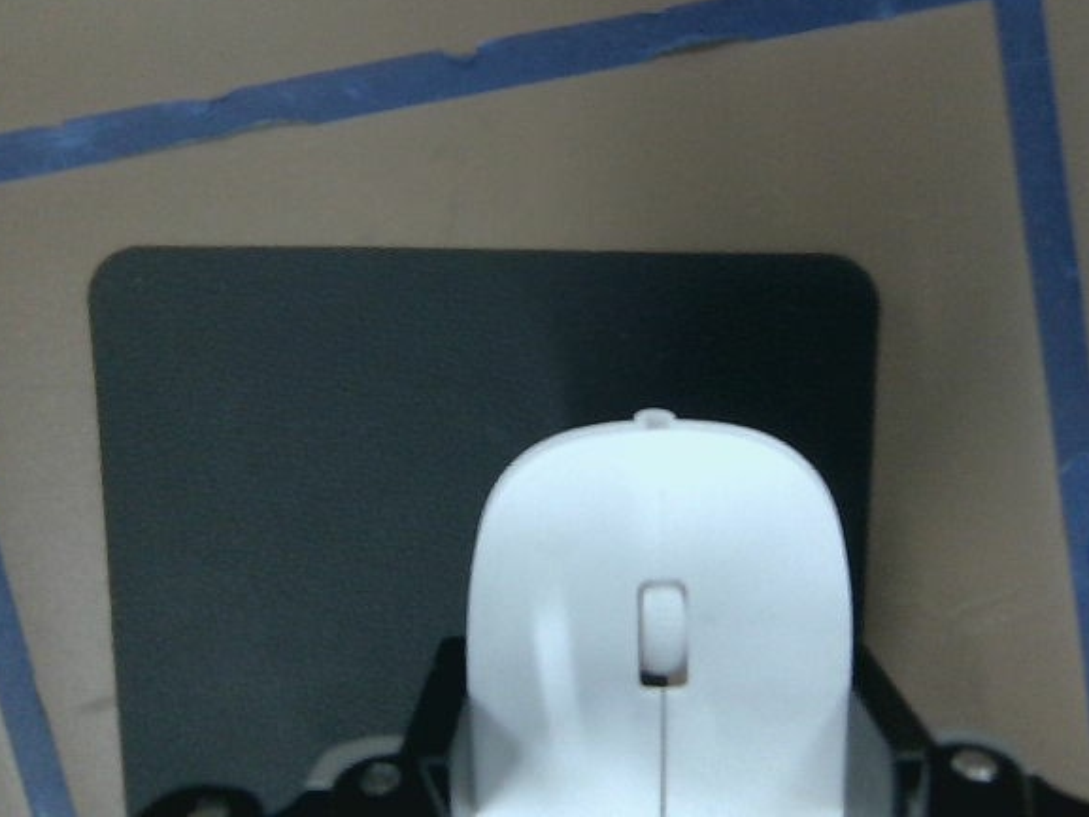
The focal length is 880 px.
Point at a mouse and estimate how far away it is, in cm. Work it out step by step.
Pixel: (661, 600)
Endpoints: (467, 613), (850, 613)
Apparent size = 850 - 467 = 383 px
True size: about 5.5 cm
Distance from the camera = focal length * true size / apparent size = 880 * 5.5 / 383 = 12.6 cm
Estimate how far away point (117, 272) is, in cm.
18.2
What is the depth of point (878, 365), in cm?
18.4
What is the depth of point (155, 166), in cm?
18.0
